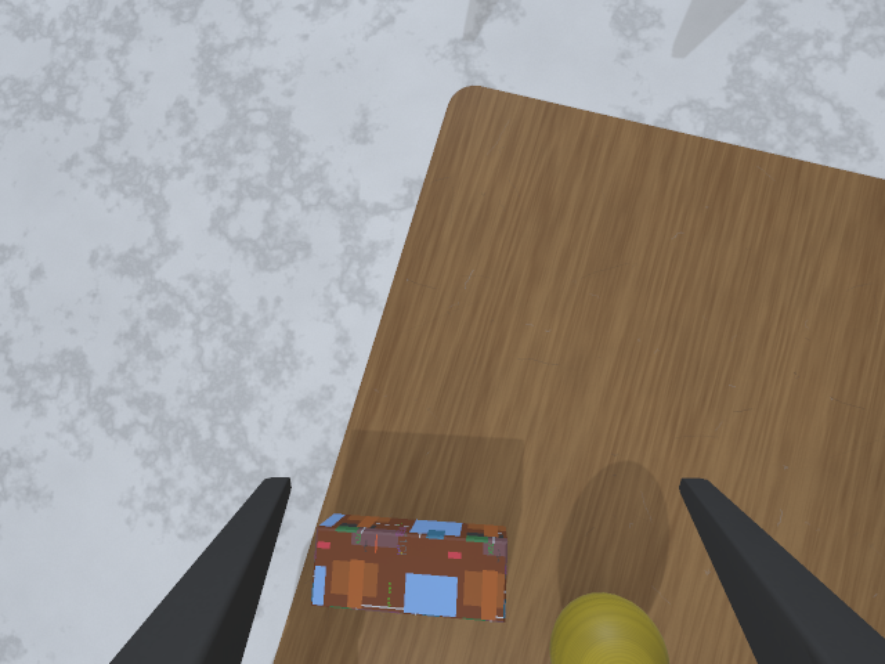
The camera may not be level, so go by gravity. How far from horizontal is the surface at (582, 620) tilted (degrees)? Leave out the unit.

65

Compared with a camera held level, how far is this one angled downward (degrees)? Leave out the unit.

82

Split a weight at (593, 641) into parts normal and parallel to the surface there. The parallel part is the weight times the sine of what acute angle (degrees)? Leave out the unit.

43

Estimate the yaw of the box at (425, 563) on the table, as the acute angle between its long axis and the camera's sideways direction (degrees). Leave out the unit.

3

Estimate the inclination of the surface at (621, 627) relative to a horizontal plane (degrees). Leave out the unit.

50

